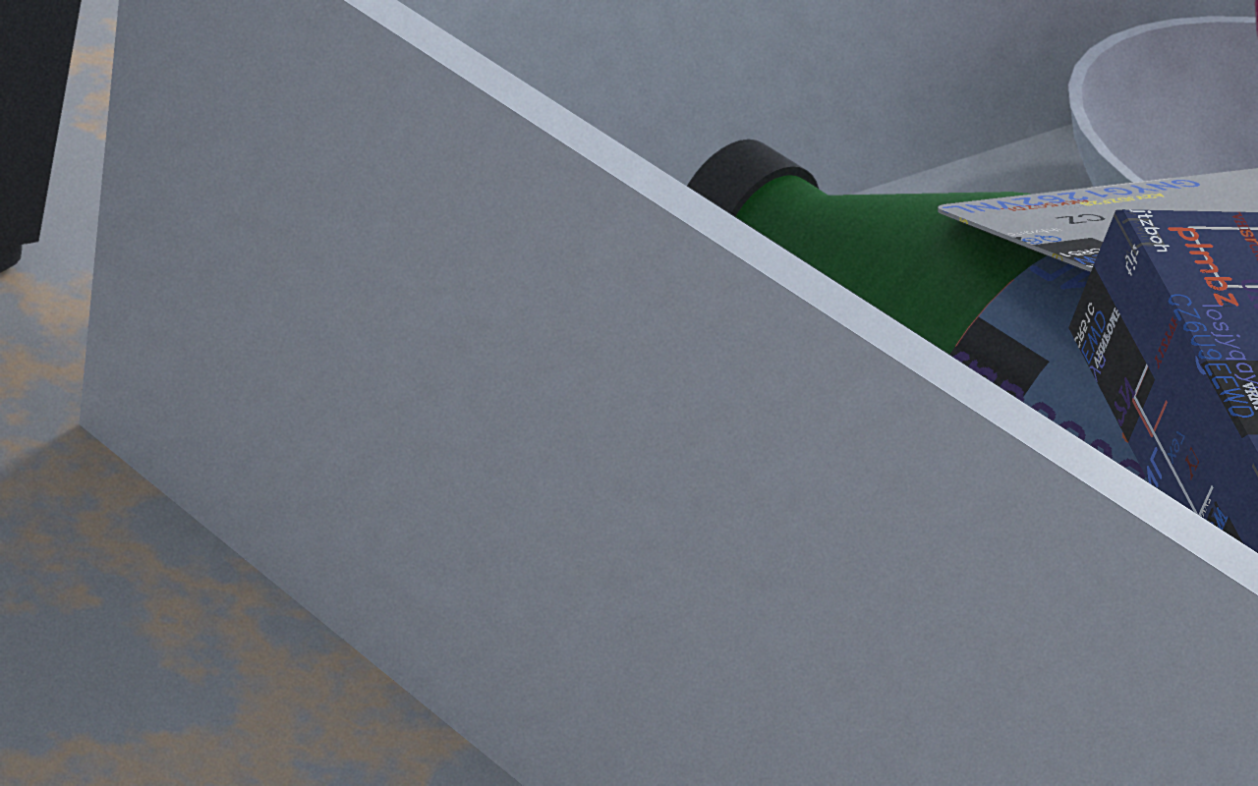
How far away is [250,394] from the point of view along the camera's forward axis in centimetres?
66.0

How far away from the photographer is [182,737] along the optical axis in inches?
24.63

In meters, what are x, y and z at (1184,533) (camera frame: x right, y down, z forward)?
(0.078, 0.020, 0.505)

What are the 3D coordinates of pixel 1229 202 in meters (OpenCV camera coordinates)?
(0.115, -0.036, 0.689)

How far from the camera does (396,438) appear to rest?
2.068 feet

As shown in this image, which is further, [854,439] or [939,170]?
[939,170]

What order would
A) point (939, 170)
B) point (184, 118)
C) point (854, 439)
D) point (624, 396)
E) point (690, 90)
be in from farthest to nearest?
point (939, 170) → point (690, 90) → point (184, 118) → point (624, 396) → point (854, 439)

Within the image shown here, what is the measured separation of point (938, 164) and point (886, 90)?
3.6 cm

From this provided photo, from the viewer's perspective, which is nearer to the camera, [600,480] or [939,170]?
[600,480]

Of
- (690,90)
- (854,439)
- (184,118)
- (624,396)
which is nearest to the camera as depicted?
(854,439)

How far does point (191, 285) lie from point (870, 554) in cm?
17.1

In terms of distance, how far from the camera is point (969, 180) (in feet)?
2.792

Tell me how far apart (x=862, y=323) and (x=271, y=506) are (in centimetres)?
16.1

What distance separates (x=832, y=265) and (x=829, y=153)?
0.127m

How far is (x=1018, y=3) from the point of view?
84.5cm

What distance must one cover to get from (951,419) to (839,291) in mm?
32

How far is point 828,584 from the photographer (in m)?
0.558

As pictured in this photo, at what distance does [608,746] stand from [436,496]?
0.178 ft

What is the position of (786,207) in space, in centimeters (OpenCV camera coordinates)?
(3.2, -3.7, 72.4)

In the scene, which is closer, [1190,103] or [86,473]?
[86,473]

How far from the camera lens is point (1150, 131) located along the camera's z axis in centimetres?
85.1

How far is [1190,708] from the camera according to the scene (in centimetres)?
50.9

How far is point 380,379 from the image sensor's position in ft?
2.065
